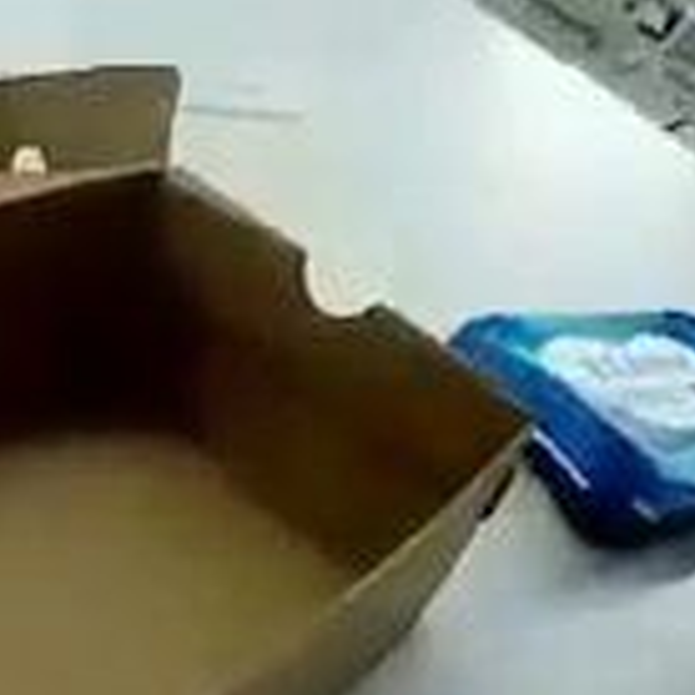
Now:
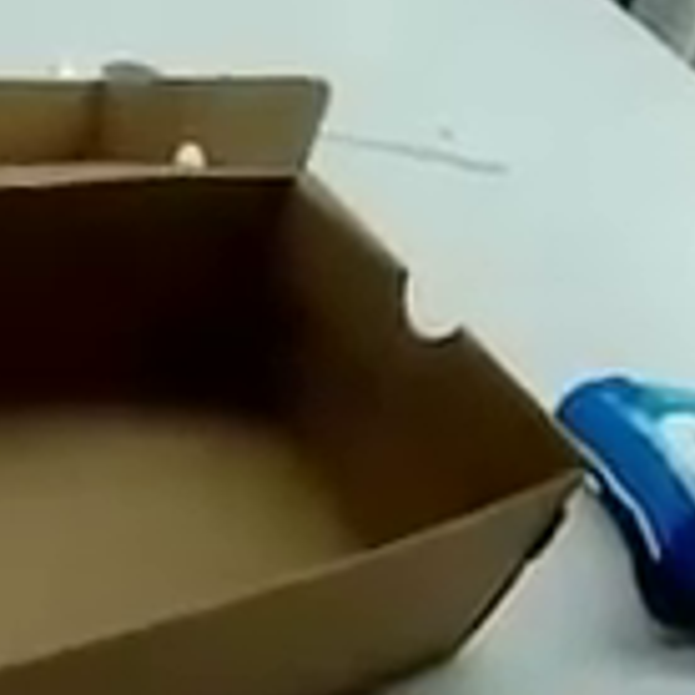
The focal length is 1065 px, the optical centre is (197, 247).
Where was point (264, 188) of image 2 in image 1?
[131, 187]
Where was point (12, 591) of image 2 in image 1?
out of view
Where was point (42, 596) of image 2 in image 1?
[10, 667]
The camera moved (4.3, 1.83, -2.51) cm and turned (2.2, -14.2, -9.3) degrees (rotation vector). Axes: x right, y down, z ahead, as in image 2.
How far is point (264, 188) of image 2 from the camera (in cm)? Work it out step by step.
In image 1: (131, 187)
Lens distortion: small
Corrected for the turn = (131, 187) rotated by (-2.2, 14.2, 9.3) degrees = (404, 239)
Parallax in x = 404 - 264 = 140 px
Pixels from centre = 404 - 197 = 207 px
Depth = (focal length * move right - pixels from centre * move ahead) / parallax = (1065 * 4.3 - 207 * (-2.51)) / 140 = (4579.5 - (-519.57)) / 140 = 5099.07 / 140 = 36.4 cm
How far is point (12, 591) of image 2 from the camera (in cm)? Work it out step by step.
In image 1: out of view, so can't triangulate
Estimated depth ≈ 29.7 cm
